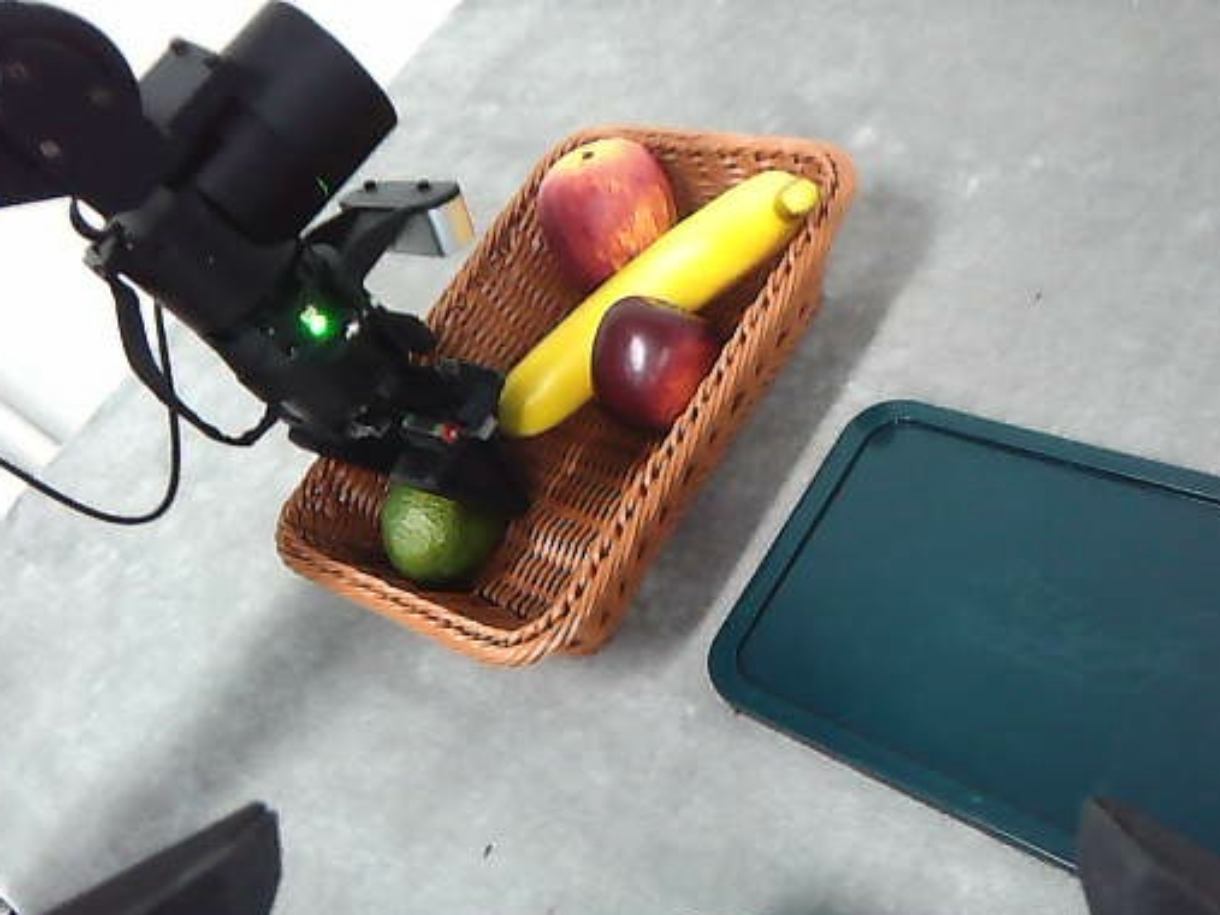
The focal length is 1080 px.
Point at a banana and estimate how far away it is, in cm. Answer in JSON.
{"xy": [747, 222], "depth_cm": 50.2}
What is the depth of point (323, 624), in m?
0.571
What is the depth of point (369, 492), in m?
0.553
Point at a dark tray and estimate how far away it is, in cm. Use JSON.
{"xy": [1009, 620], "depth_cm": 42.4}
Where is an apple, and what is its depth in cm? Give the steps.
Pixel: (602, 198)
Edges: (548, 244), (658, 162)
Apparent size = sqrt((658 - 548)^2 + (244 - 162)^2) = 137 px
Actual size: about 7.0 cm
Depth = focal length * actual size / apparent size = 1080 * 7.0 / 137 = 55.2 cm
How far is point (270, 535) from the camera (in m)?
0.623
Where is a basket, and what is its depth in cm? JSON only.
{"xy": [581, 588], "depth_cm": 43.9}
